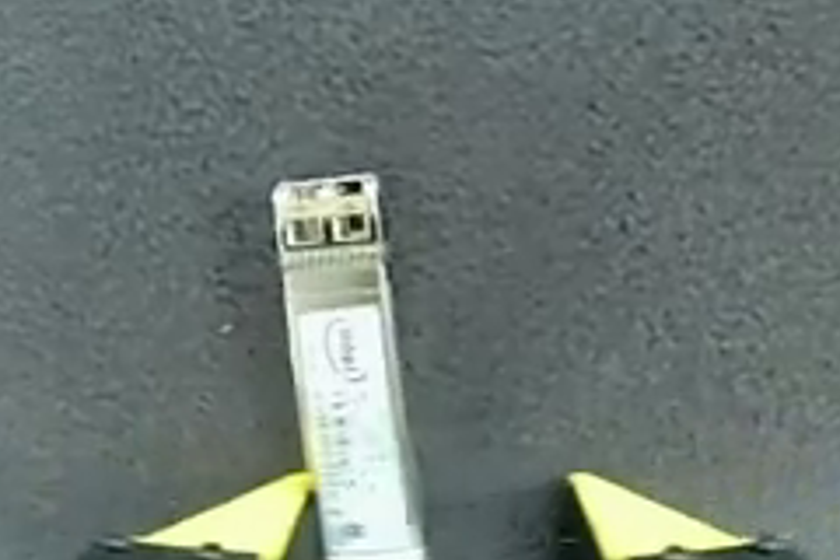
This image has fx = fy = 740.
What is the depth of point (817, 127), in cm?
10.3
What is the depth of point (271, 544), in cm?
8.1
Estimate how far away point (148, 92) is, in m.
0.100
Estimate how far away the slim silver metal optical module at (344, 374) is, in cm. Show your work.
Actual size ≈ 1.4 cm
Edges: (294, 381), (398, 368)
Size in pixels = √((398 − 294)² + (381 − 368)²) = 105 px
Depth = focal length × actual size ÷ size in pixels = 740 × 1.4 ÷ 105 = 9.9 cm
